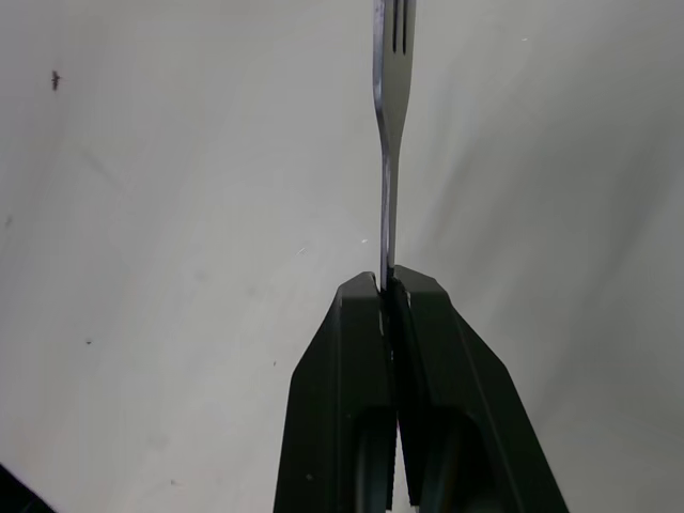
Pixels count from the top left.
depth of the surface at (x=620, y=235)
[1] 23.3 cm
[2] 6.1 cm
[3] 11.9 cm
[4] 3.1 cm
3
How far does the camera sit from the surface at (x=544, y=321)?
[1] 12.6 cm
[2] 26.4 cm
1
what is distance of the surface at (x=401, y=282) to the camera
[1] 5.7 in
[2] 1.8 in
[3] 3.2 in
3
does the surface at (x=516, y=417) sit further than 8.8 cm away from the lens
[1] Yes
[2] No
2
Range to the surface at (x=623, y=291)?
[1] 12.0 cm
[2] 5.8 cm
1
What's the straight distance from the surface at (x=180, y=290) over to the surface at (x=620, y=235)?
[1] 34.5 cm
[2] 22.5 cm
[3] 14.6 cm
3
